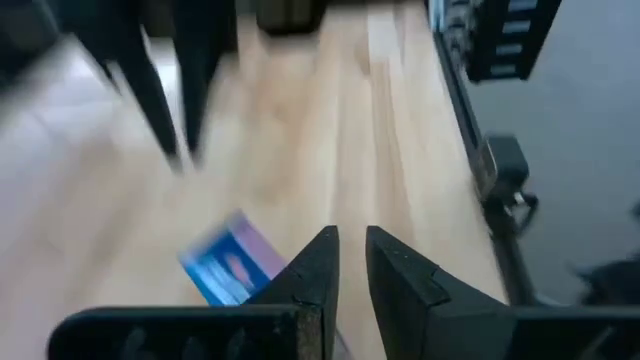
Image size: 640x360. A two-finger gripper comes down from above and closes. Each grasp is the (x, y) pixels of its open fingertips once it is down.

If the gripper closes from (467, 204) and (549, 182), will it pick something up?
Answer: Yes

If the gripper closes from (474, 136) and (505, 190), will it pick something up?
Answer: No

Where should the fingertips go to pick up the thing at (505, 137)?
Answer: [[466, 195], [547, 183]]

